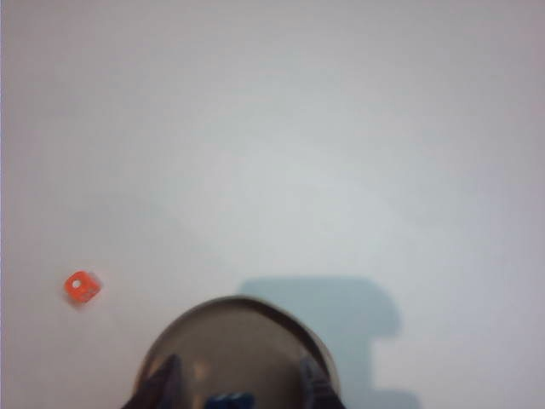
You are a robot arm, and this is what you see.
Q: Find the depth of pixel (386, 288). (Unit: millimetres) Reply in plain English.
A: Estimated at 202 mm.
Q: Please tell me the depth of pixel (490, 331) as seen from the camera. (Unit: millimetres) Reply in plain English.
A: 193 mm or so.
Q: Please report the distance between the lens and pixel (82, 204). (Unit: millimetres) Reply in plain English.
A: Around 226 mm.
